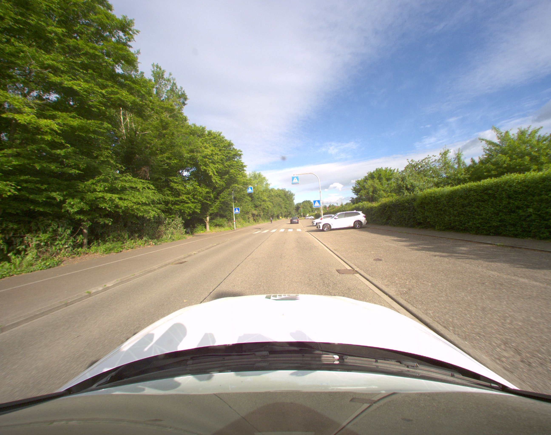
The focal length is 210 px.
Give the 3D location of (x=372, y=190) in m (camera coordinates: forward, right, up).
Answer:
(30.21, 13.63, 3.76)

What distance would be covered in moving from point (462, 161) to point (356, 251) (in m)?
9.43

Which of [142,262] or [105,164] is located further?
[105,164]

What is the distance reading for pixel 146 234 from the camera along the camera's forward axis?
44.6 ft

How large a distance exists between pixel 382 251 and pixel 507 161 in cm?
1031

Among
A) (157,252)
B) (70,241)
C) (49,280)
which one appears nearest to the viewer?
(49,280)

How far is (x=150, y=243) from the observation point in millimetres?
14098

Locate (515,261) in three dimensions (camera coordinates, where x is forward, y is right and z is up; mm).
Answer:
(5337, 6105, -1147)

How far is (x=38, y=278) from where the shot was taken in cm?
676

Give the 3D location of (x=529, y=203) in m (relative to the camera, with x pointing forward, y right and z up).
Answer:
(7.28, 8.85, 0.44)

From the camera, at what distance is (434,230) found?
484 inches

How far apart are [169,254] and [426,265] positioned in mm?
10898

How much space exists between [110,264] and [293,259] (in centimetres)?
749

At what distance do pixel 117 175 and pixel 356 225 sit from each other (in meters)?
17.8

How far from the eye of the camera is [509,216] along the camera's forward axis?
7965 mm

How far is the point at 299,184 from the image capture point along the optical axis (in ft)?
72.6

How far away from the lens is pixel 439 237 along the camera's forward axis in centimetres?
995

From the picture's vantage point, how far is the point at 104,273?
23.4 feet

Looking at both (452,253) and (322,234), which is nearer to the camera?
(452,253)

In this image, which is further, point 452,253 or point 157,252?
point 157,252

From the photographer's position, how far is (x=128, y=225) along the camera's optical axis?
1350 cm

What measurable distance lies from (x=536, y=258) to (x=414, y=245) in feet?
11.2

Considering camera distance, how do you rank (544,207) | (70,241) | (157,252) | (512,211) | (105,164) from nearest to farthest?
(544,207), (512,211), (70,241), (105,164), (157,252)
